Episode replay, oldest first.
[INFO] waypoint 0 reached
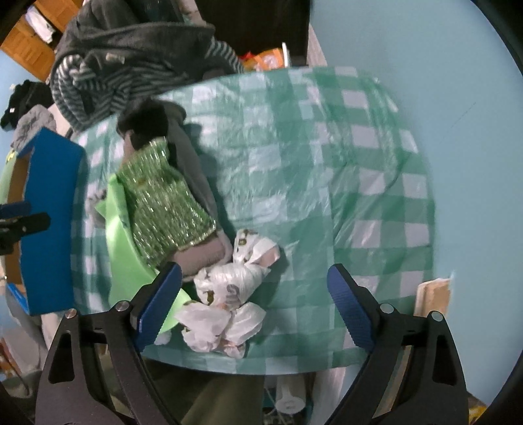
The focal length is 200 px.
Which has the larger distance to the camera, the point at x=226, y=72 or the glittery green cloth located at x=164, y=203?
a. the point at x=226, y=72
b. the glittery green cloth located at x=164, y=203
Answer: a.
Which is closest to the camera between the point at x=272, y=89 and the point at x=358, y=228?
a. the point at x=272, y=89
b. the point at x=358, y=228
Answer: b.
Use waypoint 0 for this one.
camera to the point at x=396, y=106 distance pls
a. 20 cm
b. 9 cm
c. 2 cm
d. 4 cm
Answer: a.
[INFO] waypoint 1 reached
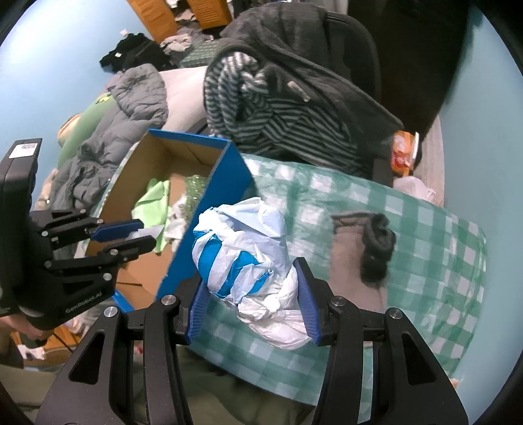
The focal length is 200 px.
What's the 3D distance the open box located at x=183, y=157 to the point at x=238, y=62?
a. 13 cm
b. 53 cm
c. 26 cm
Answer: c.
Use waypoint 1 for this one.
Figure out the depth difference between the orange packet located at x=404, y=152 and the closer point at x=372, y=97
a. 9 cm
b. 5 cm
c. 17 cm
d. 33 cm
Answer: d.
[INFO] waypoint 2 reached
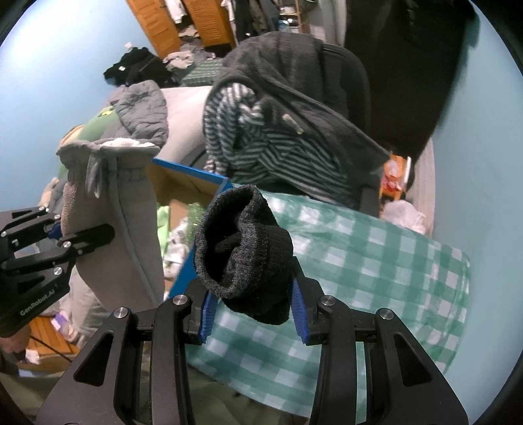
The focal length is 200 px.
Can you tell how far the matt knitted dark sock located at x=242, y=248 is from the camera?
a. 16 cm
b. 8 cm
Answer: b.
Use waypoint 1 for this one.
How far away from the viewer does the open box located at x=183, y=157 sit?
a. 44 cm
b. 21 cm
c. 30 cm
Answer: a.
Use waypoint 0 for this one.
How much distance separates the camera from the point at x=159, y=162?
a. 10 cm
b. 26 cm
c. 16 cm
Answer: c.
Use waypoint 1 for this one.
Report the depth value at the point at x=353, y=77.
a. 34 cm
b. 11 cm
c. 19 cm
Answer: a.
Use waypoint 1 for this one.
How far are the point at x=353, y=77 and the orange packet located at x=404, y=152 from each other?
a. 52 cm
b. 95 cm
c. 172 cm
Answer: a.
